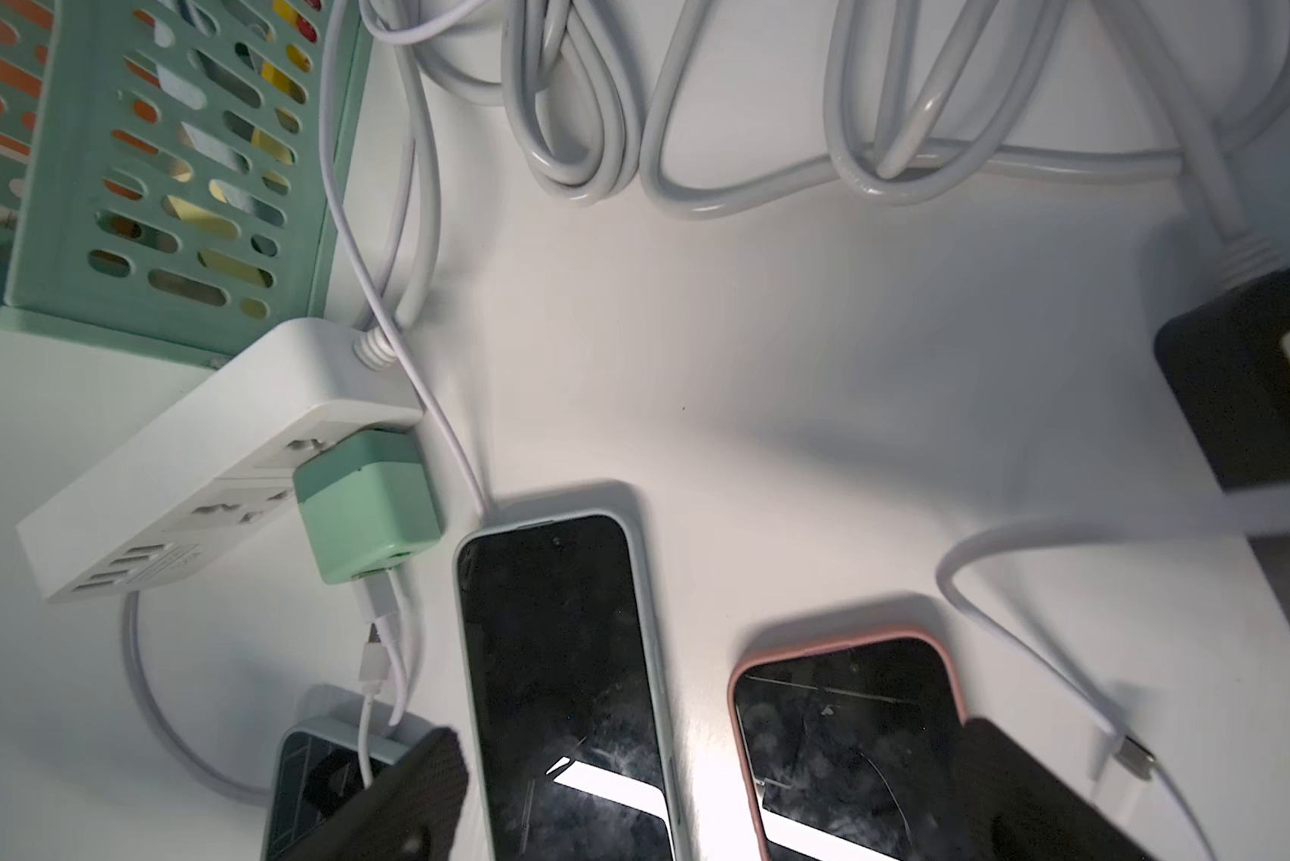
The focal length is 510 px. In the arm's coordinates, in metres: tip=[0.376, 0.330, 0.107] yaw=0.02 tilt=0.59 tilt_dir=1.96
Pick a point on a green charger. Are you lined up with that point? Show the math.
Green charger: at (365, 497)
Going straight down, the gripper lands at: (754, 625)
Offset right in the picture ≈ -0.137 m
Offset up in the picture ≈ 0.042 m
Picture right, in the arm's axes = (cos(yaw), sin(yaw)) = (cos(0.02), sin(0.02)) = (1.000, 0.020)
Picture up, in the arm's axes = (-sin(yaw), cos(yaw)) = (-0.020, 1.000)
Move = offset right * picture right + offset up * picture up = -0.137 * (1.000, 0.020) + 0.042 * (-0.020, 1.000) = (-0.138, 0.039) m
Goal = tip + move = (0.376, 0.330) + (-0.138, 0.039) = (0.238, 0.369) m
Length of the move = sqrt((-0.138)^2 + 0.039^2) = 0.143 m
Lined up (within 0.02 m)? 0.143 >= 0.02, so no
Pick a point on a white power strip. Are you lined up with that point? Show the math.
White power strip: at (193, 484)
Going straight down, the gripper lands at: (754, 625)
Offset right in the picture ≈ -0.193 m
Offset up in the picture ≈ 0.046 m
Picture right, in the arm's axes = (cos(yaw), sin(yaw)) = (cos(0.02), sin(0.02)) = (1.000, 0.020)
Picture up, in the arm's axes = (-sin(yaw), cos(yaw)) = (-0.020, 1.000)
Move = offset right * picture right + offset up * picture up = -0.193 * (1.000, 0.020) + 0.046 * (-0.020, 1.000) = (-0.194, 0.042) m
Goal = tip + move = (0.376, 0.330) + (-0.194, 0.042) = (0.182, 0.372) m
Length of the move = sqrt((-0.194)^2 + 0.042^2) = 0.198 m
Lined up (within 0.02 m)? 0.198 >= 0.02, so no
